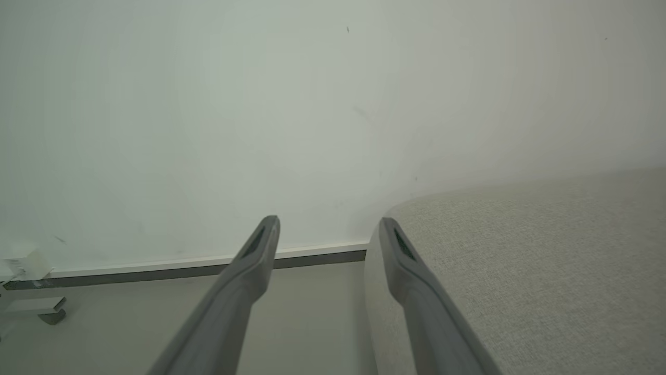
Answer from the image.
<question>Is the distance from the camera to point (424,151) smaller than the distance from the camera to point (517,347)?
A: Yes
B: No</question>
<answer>B</answer>
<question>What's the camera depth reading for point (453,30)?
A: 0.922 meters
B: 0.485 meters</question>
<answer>B</answer>
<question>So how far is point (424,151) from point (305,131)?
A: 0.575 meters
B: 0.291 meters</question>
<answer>B</answer>
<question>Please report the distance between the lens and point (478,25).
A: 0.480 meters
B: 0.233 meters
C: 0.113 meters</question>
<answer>A</answer>
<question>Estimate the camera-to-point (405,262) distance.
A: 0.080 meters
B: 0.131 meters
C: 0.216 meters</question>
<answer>A</answer>
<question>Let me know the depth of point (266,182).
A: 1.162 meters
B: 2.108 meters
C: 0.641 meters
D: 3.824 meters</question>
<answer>C</answer>
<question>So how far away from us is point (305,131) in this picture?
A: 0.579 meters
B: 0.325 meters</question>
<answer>A</answer>
